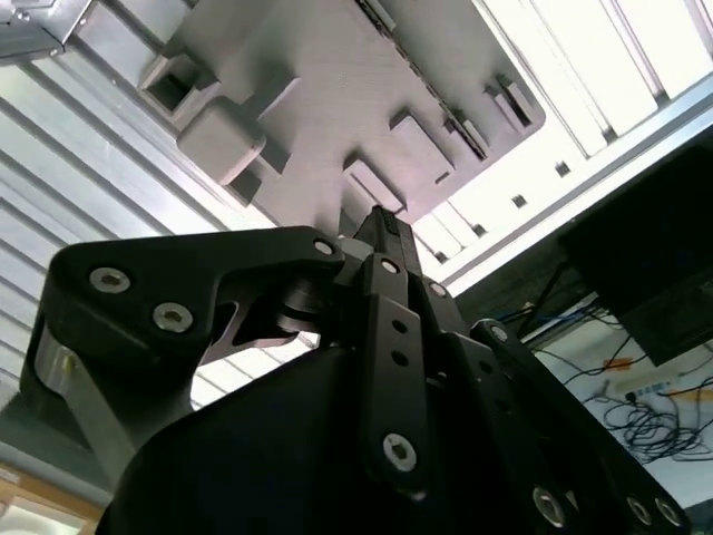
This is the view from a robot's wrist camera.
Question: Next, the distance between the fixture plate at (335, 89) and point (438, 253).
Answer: approximately 0.164 metres

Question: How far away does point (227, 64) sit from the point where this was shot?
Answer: approximately 0.303 metres

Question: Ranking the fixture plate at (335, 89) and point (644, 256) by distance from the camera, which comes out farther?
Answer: point (644, 256)

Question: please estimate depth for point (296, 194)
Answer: approximately 0.352 metres

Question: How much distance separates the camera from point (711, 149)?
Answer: approximately 1.080 metres

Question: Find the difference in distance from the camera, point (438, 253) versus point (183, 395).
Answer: approximately 0.310 metres

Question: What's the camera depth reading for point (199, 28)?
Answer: approximately 0.293 metres

